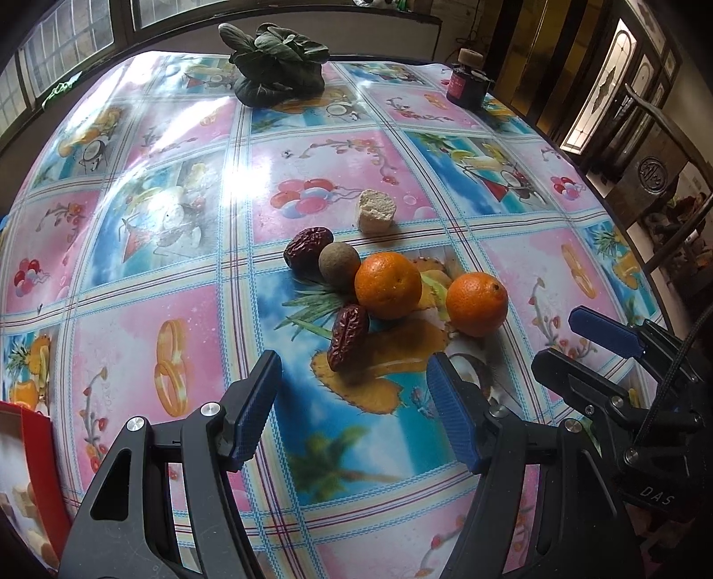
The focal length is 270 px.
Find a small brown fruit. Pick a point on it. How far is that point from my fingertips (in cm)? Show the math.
Where the fingertips would meet: pixel (352, 362), depth ~ 13.1 cm
Small brown fruit: pixel (340, 262), depth ~ 13.7 cm
Ahead = object depth - fingertip depth = 13.7 - 13.1 = 0.6 cm
Right of the fingertips ~ -0.6 cm
Down from the fingertips ~ -4.9 cm
Straight-line distance = sqrt(ahead**2 + right**2 + down**2) = sqrt(0.6**2 + (-0.6)**2 + (-4.9)**2) = 5.0 cm
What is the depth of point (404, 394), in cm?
12.7
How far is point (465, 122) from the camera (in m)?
0.284
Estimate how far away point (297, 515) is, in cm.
9.2
